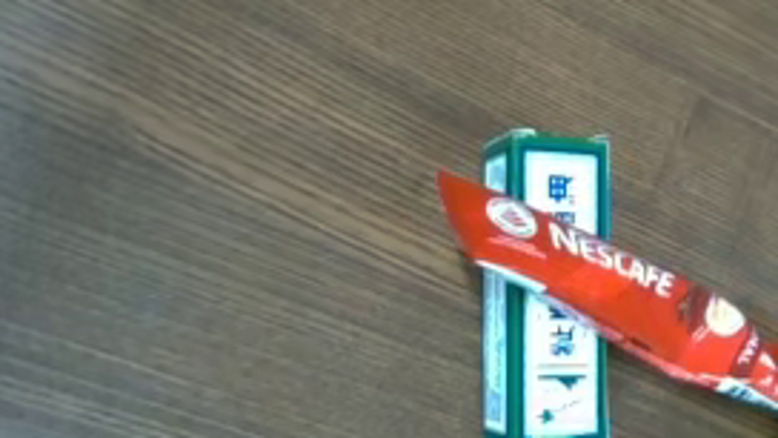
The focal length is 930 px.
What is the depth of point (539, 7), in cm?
30.7
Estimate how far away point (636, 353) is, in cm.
28.5
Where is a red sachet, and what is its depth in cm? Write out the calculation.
Location: (653, 310)
Opposite edges: (610, 338), (647, 264)
Size in pixels = sqrt((647 - 610)**2 + (338 - 264)**2) = 83 px
Real size ~ 2.5 cm
Distance from the camera = focal length * real size / size in pixels = 930 * 2.5 / 83 = 28.0 cm
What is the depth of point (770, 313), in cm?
33.2
